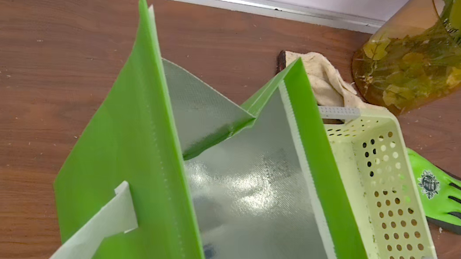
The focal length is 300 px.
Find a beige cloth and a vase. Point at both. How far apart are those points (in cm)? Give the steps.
Beige cloth: pixel (333, 91), depth ≈ 50.1 cm
Vase: pixel (412, 64), depth ≈ 46.7 cm
Difference across the image ≈ 11.5 cm
Depth difference = 50.1 - 46.7 = 3.4 cm
Distance = √(difference across the image² + depth difference²) = √(11.5² + 3.4²) = 12.0 cm
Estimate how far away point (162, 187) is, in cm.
12.0
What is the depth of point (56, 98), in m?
0.39
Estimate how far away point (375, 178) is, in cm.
46.3
